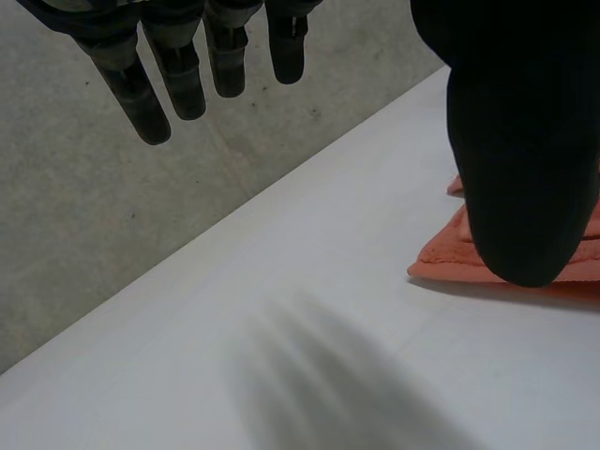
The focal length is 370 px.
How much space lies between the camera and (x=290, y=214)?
54.9cm

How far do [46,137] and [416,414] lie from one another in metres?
0.643

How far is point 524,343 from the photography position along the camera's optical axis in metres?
0.213

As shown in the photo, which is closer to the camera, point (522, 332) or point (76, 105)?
point (522, 332)

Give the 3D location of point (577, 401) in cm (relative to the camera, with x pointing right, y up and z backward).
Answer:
(13.5, -8.4, -17.7)

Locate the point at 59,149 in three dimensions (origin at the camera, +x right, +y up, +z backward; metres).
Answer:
(-0.388, 0.126, -0.586)

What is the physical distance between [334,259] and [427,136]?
0.270 meters

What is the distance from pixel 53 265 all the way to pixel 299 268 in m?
0.470

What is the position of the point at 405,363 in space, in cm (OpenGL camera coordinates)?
(6.9, -8.9, -24.1)

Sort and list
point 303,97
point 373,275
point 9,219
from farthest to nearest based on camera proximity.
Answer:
point 303,97 → point 9,219 → point 373,275

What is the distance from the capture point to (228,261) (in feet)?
1.720

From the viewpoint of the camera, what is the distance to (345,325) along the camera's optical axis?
0.298 metres

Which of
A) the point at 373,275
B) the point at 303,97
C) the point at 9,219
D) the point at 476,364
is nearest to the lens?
the point at 476,364

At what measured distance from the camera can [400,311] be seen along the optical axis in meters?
0.281

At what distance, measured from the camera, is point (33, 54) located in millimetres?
544

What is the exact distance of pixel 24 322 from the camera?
620mm

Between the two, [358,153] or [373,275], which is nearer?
[373,275]

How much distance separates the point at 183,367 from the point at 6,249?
43.5 centimetres

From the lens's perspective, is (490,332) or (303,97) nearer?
(490,332)

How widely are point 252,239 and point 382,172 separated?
0.692ft

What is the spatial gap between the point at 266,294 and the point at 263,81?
47.5 cm

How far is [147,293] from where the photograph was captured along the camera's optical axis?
1.895 feet

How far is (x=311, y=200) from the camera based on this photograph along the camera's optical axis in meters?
0.554
